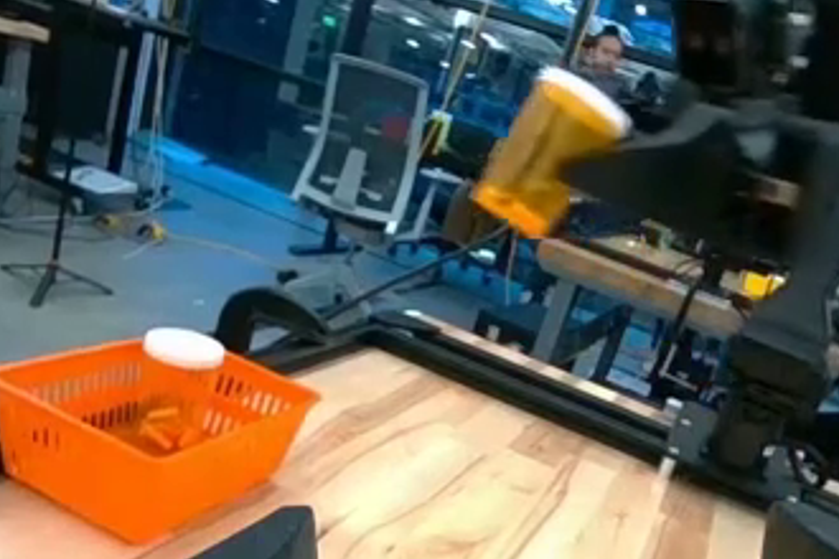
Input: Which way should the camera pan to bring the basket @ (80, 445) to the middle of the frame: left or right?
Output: left
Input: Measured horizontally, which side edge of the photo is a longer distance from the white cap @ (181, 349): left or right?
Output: right
